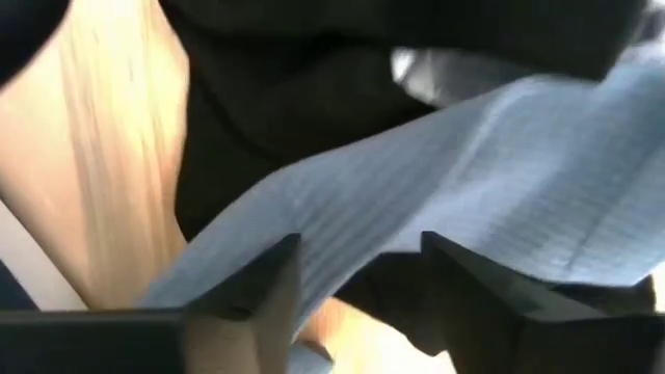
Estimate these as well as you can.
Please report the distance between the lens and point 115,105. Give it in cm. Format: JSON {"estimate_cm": 13}
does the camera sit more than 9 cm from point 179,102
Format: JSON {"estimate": true}
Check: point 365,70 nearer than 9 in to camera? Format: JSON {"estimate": true}
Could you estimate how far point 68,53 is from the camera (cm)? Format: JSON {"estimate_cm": 13}
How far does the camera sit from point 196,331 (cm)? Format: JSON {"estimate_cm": 4}
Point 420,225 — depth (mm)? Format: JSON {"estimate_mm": 123}
